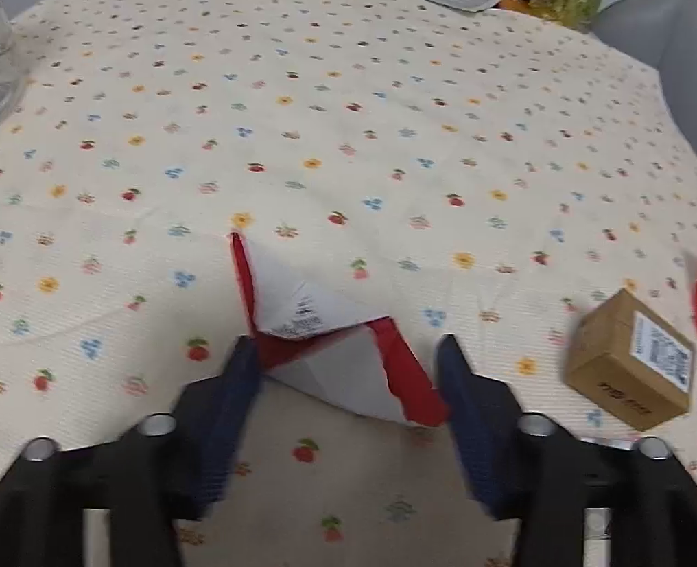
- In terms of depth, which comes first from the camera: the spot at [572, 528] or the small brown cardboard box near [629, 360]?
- The spot at [572, 528].
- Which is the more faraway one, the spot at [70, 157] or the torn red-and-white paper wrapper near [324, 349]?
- The spot at [70, 157].
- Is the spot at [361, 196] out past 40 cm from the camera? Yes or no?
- No.
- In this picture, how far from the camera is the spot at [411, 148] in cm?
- Around 20.0 cm.
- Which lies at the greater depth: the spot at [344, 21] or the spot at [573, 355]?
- The spot at [344, 21].
